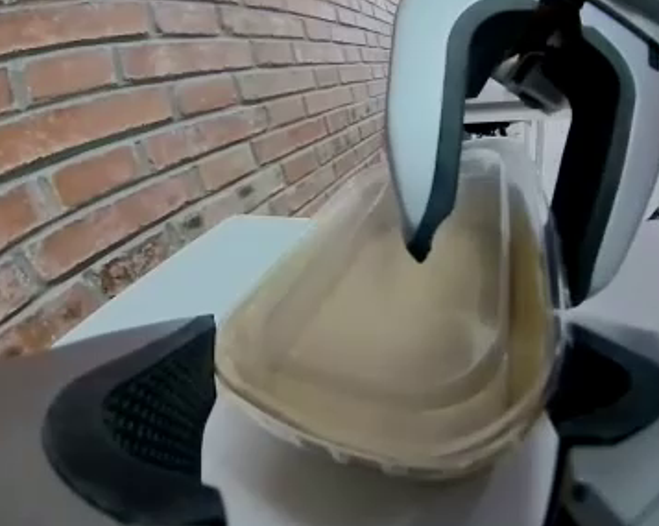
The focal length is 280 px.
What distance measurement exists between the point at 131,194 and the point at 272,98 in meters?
0.317

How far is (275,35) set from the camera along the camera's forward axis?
17.53 inches

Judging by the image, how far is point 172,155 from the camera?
1.157ft

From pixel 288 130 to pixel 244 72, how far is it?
15.3 cm

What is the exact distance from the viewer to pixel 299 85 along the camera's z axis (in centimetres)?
53.6

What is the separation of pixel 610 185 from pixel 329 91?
705mm

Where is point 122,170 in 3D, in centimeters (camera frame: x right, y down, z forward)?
(-26.0, -9.7, 30.2)

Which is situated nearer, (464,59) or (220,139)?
(464,59)

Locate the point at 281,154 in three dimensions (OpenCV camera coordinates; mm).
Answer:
(-102, -214, 533)

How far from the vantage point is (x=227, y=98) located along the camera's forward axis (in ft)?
1.317

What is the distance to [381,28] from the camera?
2.724 ft

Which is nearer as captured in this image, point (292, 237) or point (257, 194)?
point (292, 237)

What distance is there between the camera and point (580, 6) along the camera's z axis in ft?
0.180

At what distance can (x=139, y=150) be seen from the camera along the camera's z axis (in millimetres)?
312

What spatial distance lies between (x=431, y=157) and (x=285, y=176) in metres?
0.503

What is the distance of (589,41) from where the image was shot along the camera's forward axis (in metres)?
0.058

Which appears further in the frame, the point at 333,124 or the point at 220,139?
the point at 333,124

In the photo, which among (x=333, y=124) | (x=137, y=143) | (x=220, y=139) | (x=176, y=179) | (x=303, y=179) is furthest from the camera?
(x=333, y=124)

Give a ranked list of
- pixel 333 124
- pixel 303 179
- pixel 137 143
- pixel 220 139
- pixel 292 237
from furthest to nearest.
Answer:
pixel 333 124
pixel 303 179
pixel 220 139
pixel 137 143
pixel 292 237

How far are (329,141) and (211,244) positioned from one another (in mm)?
486

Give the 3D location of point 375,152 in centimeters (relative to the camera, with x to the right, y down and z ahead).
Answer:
(15.6, -38.2, 90.4)

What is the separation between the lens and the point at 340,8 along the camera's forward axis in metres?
0.596

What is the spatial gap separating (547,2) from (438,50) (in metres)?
0.061
